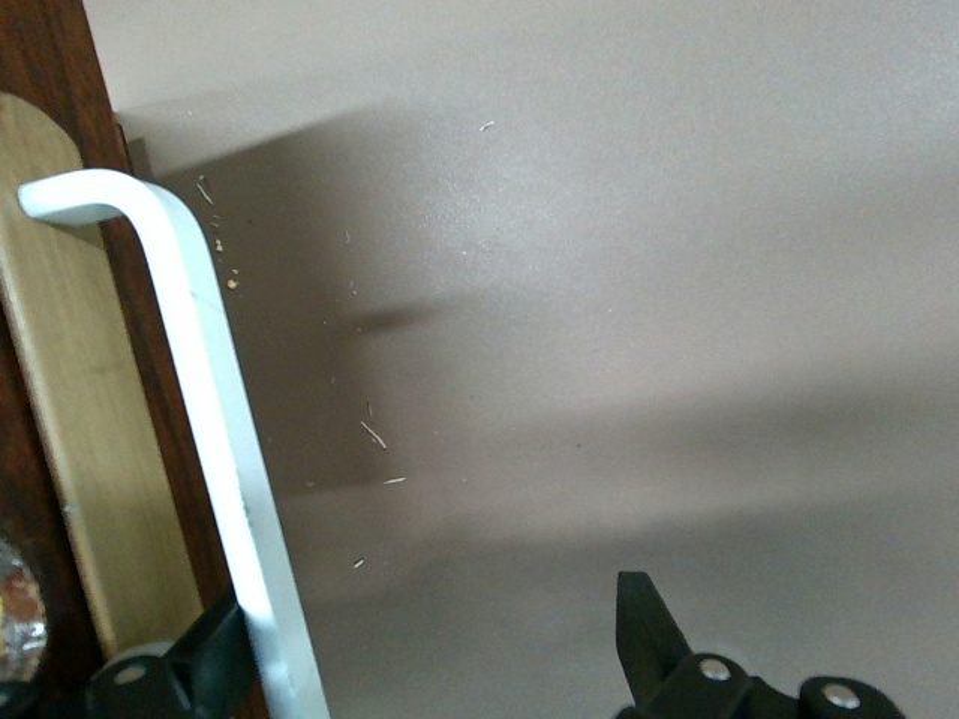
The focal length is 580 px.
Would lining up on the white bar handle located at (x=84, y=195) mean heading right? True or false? False.
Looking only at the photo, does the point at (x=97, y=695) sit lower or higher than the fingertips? Lower.
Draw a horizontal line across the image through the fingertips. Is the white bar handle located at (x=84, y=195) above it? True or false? True.
